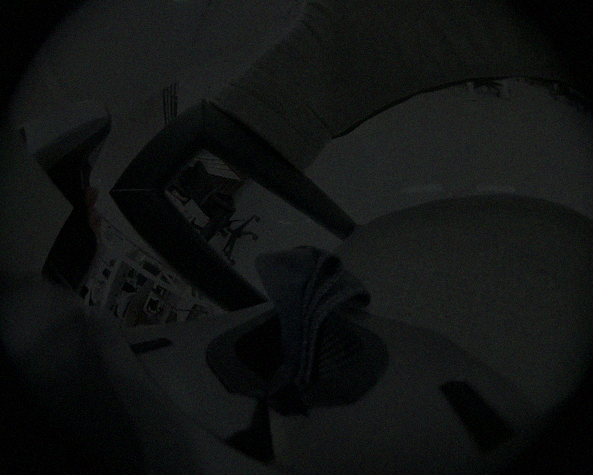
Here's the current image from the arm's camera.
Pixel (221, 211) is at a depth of fifty inches.
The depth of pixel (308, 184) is six inches.
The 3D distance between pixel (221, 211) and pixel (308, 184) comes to fifty-four inches.
